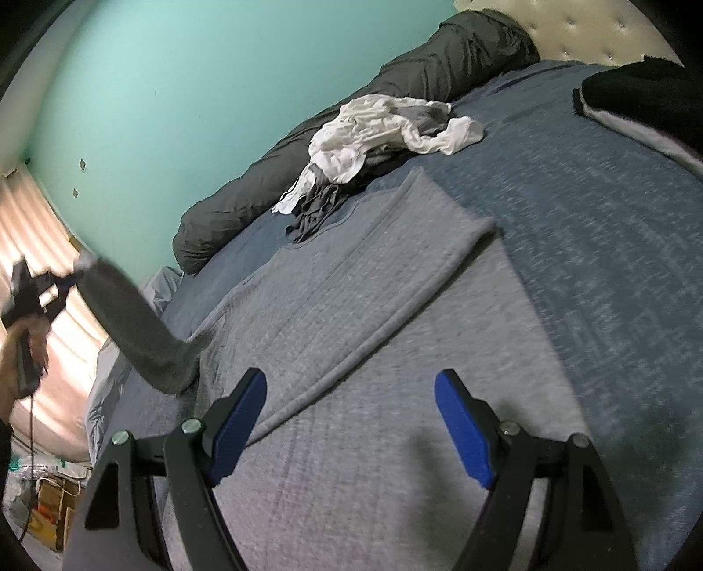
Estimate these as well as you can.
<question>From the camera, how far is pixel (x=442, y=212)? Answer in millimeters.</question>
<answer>286 mm</answer>
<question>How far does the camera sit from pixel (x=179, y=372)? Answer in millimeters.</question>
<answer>418 mm</answer>
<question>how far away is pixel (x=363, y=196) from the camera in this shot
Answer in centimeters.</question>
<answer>52.4 cm</answer>
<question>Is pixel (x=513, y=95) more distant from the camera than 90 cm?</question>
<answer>no</answer>
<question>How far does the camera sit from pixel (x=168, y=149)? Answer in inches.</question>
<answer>39.7 in</answer>
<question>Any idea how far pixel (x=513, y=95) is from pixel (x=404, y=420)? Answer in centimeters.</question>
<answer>73.6 cm</answer>
